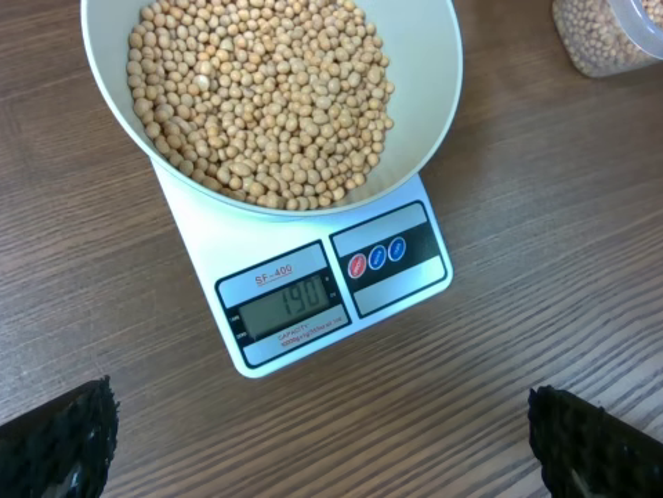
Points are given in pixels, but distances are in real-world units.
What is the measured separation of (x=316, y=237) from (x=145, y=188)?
0.350ft

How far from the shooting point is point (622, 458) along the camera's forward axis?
0.070 meters

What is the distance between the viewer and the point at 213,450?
0.261m

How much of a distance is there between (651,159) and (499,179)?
0.499 ft

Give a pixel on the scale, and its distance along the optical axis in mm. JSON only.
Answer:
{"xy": [203, 242], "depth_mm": 255}

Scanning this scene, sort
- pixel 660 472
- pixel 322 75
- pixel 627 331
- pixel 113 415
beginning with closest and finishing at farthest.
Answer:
pixel 660 472 → pixel 113 415 → pixel 322 75 → pixel 627 331

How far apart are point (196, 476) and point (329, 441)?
0.080 metres

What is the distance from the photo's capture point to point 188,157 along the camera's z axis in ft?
0.697

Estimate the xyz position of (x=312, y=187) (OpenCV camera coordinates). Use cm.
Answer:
(-0.9, -3.1, 22.6)

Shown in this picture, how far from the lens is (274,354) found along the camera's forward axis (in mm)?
261

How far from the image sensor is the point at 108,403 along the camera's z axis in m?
0.094

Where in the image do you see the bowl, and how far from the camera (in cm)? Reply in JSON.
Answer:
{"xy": [438, 83], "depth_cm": 22.4}

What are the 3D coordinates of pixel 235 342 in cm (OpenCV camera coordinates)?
(-5.5, 5.3, 25.6)

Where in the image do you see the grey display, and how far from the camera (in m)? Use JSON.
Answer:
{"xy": [292, 299], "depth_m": 0.265}

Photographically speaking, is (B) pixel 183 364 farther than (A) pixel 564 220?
No

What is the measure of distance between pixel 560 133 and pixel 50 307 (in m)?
0.374

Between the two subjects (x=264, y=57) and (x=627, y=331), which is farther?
(x=627, y=331)

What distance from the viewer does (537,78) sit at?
353 millimetres

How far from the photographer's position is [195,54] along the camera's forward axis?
0.770ft

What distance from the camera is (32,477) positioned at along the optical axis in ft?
0.236
